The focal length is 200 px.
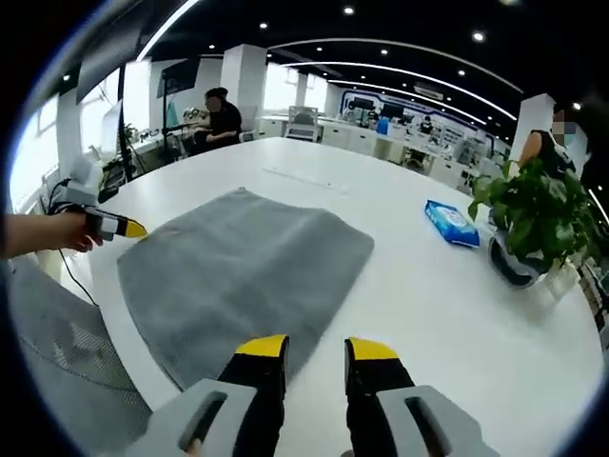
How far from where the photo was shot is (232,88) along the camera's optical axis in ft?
9.43

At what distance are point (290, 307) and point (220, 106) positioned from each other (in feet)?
7.24

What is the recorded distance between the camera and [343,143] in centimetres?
248.7

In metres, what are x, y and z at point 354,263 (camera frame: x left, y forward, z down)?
(-0.063, 0.302, 0.030)

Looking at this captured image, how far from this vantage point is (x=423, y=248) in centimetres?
35.7

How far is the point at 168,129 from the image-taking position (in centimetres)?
126.1

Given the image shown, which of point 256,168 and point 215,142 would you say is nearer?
point 256,168

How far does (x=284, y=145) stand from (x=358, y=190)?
2.009 ft

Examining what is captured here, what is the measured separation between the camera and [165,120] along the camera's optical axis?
3.893 ft

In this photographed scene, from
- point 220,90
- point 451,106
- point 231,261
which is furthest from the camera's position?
point 451,106

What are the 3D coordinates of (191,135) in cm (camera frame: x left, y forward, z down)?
(133.0, 167.1, -118.3)

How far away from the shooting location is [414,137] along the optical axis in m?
2.50

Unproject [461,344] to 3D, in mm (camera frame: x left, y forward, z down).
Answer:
(-200, 193, 136)

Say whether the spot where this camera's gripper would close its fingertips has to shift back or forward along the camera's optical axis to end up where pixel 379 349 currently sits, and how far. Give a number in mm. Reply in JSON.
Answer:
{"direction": "back", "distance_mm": 44}

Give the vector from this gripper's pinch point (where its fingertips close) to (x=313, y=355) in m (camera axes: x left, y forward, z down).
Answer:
(0.011, 0.057, 0.059)

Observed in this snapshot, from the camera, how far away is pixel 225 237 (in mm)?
317

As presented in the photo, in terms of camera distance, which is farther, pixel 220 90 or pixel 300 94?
pixel 300 94

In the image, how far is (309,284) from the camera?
0.26 m

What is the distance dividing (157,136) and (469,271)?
2745 mm

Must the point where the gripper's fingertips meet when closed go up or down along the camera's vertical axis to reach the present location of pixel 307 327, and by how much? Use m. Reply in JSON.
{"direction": "down", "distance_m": 0.038}

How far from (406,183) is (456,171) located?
209.9 centimetres

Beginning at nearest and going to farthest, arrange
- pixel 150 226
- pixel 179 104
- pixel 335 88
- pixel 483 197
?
pixel 150 226
pixel 483 197
pixel 179 104
pixel 335 88

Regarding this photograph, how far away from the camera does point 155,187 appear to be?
468mm

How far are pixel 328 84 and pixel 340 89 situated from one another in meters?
0.41

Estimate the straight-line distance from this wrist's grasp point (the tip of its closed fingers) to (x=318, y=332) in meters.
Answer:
0.09

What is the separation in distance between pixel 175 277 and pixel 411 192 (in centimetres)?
68.1

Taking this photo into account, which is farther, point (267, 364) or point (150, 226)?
point (150, 226)
